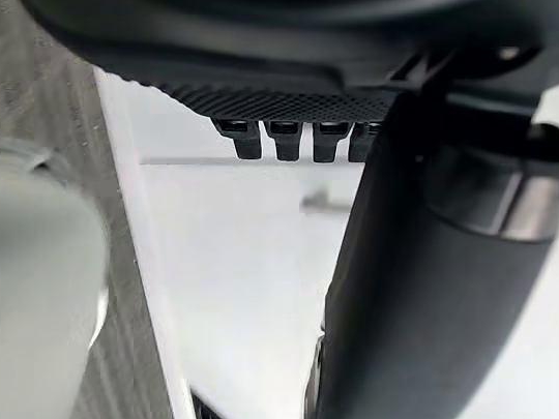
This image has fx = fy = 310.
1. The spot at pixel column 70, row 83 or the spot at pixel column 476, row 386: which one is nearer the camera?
spot at pixel column 476, row 386
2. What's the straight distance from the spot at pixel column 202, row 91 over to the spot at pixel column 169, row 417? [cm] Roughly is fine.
90
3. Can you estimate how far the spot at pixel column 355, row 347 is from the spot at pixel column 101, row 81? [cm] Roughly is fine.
65
